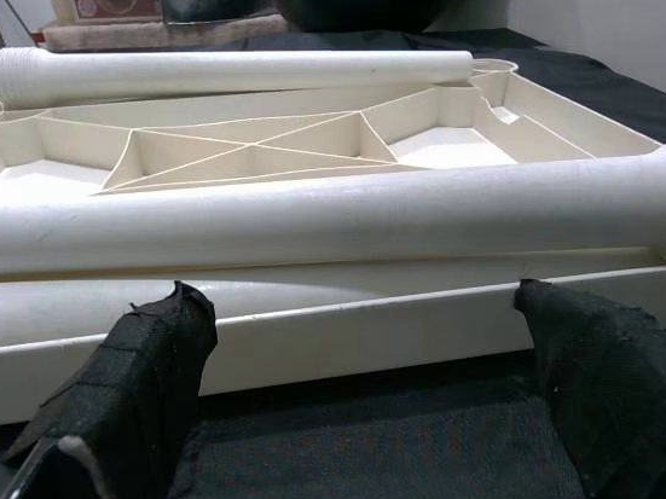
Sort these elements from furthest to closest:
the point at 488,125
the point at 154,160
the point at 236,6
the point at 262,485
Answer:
the point at 236,6 → the point at 488,125 → the point at 154,160 → the point at 262,485

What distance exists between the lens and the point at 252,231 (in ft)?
0.547

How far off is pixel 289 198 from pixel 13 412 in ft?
0.367

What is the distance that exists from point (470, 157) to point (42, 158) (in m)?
0.317

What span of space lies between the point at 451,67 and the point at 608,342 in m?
0.370

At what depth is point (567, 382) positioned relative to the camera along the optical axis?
84mm

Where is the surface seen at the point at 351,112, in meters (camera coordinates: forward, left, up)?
(0.351, -0.013, 0.097)

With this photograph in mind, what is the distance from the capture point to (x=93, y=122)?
1.249 ft

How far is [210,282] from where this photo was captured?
0.543 ft

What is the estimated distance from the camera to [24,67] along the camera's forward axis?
0.372m

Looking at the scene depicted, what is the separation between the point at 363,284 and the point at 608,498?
0.339 ft

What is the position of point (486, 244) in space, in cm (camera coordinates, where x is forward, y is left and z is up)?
(16.6, -5.2, 0.2)

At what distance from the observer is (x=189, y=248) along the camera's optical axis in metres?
0.166

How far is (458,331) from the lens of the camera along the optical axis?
16.5cm

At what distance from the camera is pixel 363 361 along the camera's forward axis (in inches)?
6.53

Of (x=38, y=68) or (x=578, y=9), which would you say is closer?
(x=38, y=68)

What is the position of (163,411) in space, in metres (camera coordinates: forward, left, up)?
(0.077, 0.027, -0.026)

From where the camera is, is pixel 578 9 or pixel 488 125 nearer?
pixel 488 125

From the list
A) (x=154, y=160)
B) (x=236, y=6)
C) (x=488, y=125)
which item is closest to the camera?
(x=154, y=160)

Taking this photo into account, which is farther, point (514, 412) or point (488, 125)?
point (488, 125)

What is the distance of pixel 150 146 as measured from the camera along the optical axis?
1.076 feet

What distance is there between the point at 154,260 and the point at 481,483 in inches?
4.93

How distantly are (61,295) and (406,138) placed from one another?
28.4cm
